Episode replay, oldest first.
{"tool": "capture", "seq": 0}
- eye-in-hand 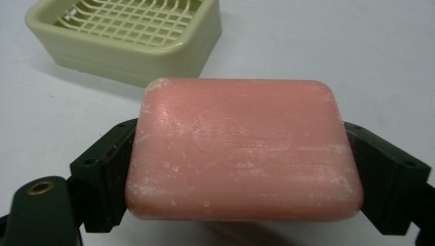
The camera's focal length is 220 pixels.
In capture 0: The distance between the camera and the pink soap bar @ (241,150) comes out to 70 mm.
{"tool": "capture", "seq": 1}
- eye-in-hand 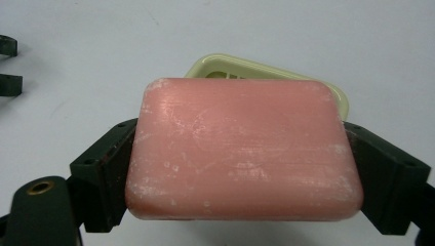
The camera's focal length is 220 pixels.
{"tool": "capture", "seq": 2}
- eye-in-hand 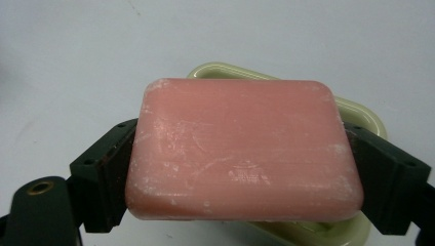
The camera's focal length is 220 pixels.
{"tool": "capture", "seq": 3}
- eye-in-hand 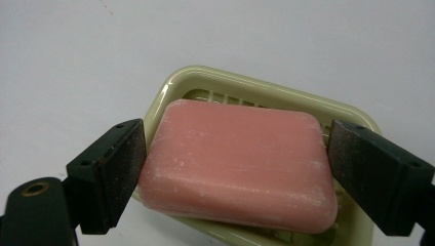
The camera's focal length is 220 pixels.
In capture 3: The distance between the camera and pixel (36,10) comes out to 229 mm.
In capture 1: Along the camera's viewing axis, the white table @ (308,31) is 241 mm out.
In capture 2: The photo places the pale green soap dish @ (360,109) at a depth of 125 mm.
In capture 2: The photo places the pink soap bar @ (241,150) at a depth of 70 mm.
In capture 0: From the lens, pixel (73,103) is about 150 mm away.
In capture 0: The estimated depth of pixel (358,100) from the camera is 141 mm.
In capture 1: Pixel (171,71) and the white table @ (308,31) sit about 155 mm from each other.
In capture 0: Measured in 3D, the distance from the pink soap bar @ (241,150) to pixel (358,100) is 111 mm.
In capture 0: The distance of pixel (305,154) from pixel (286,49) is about 119 mm.
